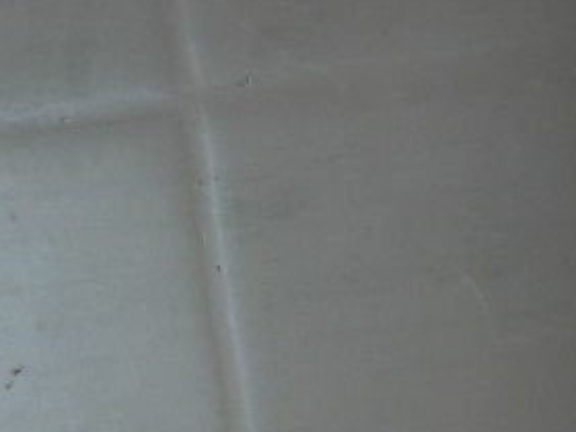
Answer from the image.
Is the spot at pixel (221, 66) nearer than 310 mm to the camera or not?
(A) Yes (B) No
B
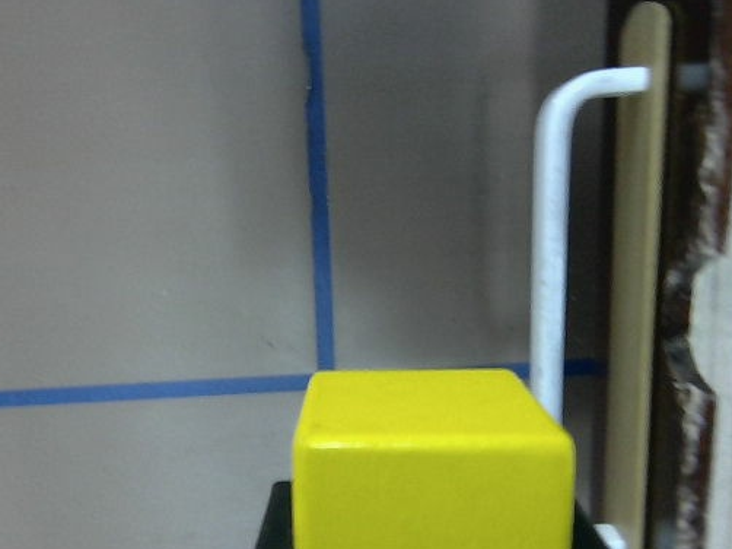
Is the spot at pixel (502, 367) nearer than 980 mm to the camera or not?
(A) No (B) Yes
B
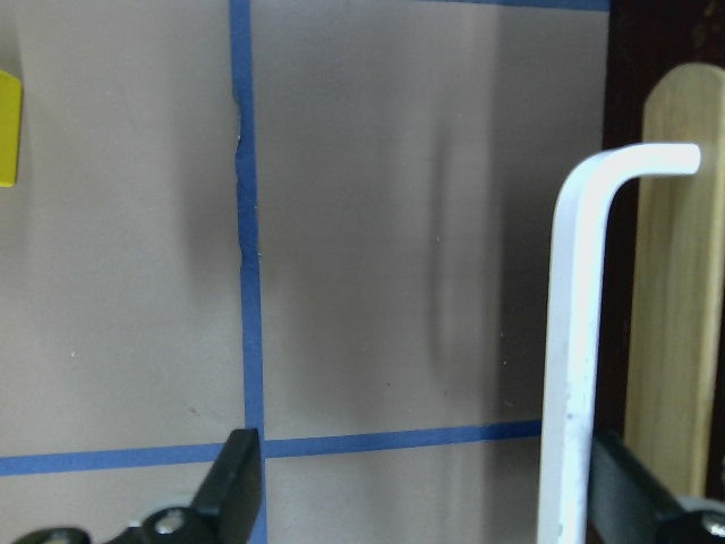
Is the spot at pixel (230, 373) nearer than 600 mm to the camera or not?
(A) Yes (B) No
A
